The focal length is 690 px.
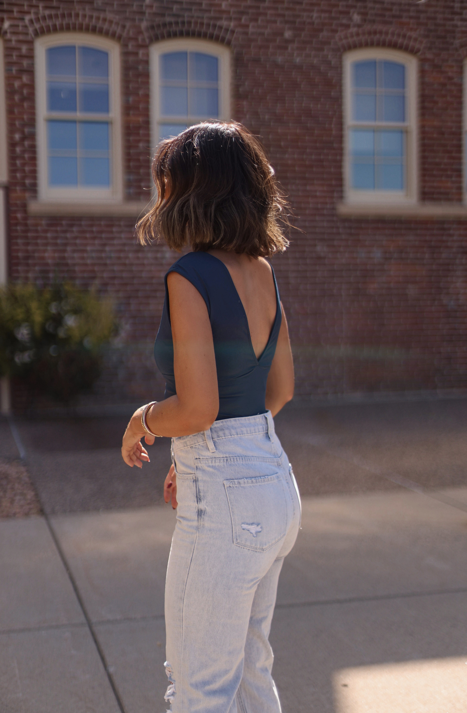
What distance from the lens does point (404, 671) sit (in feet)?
8.96

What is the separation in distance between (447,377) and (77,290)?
5.36 m

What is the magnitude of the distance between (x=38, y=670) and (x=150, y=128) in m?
7.47

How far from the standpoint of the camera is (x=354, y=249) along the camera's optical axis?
9.49m

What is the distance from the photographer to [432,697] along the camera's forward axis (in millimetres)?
2555

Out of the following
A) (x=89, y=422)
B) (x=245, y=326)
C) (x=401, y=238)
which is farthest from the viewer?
(x=401, y=238)

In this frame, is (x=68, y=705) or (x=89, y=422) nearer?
(x=68, y=705)

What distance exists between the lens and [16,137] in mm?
8516

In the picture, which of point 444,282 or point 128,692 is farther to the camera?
point 444,282

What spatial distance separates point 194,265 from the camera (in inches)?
63.3

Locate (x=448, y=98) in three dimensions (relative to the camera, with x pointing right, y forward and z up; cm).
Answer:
(302, 971, 363)

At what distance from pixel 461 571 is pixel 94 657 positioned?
1.99 m

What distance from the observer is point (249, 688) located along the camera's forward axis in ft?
5.99

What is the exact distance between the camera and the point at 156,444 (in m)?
6.99

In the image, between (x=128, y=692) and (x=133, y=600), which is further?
(x=133, y=600)

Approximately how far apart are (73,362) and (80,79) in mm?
3666

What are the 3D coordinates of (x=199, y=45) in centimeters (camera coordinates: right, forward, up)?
(-45, 898, 404)

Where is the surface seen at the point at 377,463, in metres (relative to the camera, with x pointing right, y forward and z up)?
(1.25, 6.02, -0.93)

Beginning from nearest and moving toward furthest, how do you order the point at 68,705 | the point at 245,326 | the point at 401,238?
the point at 245,326 < the point at 68,705 < the point at 401,238

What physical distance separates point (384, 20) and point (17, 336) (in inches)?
254

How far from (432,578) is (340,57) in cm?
771

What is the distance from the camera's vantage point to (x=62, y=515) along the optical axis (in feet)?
15.2

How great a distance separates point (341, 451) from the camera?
650 cm
